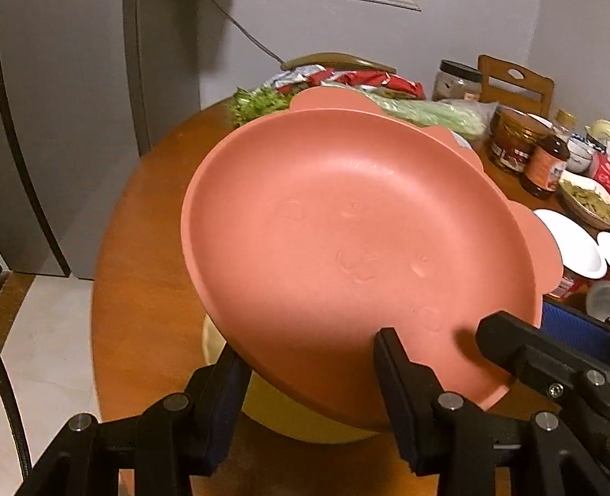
<question>What is the depth value of the yellow bowl?</question>
<answer>18.6 cm</answer>
<question>Check whether the camera can see a wooden table. True or false?</question>
<answer>true</answer>
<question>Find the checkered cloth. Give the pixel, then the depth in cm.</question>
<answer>not found</answer>
<question>For this image, determine the depth of point 208,250.</question>
<answer>12.3 cm</answer>
<question>Depth to the pink plate near 336,246, please.</question>
<answer>14.6 cm</answer>
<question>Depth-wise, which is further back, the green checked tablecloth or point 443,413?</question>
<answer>green checked tablecloth not found</answer>
